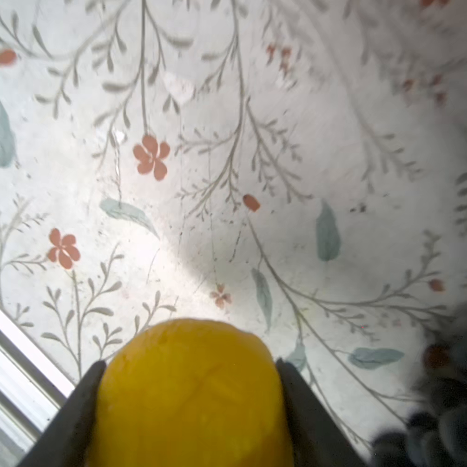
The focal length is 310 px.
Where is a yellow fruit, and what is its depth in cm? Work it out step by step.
Pixel: (191, 411)
Opposite edges: (96, 403), (283, 403)
Apparent span = 283 - 96 = 187 px
True span ≈ 4.5 cm
Distance = focal length · true span / apparent span = 310 · 4.5 / 187 = 7.5 cm
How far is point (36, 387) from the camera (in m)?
0.178
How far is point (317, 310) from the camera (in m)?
0.145
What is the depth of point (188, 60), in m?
0.131
